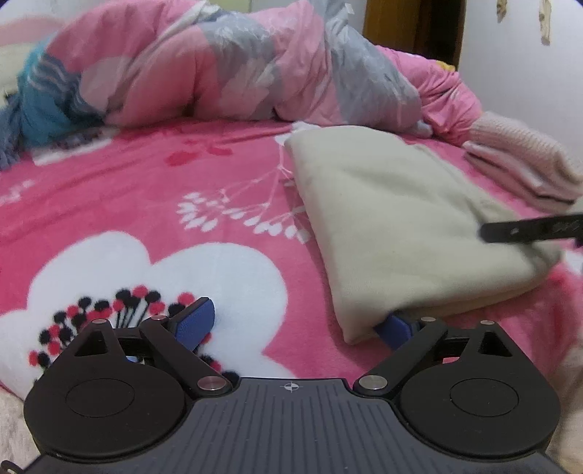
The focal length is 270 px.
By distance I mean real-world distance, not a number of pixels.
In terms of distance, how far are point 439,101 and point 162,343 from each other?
919 millimetres

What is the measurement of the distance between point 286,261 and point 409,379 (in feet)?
0.465

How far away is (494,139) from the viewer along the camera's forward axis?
1.597 ft

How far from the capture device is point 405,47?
1.941m

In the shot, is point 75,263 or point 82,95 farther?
point 82,95

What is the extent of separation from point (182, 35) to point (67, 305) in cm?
48.4

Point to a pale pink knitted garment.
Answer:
[528,160]

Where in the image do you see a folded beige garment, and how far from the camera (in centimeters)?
(396,215), 17.3 centimeters

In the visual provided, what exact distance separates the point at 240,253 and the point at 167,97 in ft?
1.432

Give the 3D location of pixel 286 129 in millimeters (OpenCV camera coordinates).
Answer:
(-13, -228, 528)

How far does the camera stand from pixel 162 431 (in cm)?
4.1

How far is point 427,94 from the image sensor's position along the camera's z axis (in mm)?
682

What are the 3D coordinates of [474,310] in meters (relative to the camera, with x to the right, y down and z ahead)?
(0.133, 0.050, 0.164)

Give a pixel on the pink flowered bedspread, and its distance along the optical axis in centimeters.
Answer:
(153, 204), 24.1 centimeters

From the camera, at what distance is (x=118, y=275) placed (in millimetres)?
160

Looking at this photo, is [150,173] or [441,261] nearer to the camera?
[441,261]

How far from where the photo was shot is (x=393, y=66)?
0.566 metres

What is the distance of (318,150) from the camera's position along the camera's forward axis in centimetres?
23.7

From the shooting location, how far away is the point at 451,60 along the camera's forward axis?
1591mm

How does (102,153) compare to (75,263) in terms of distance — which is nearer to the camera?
(75,263)
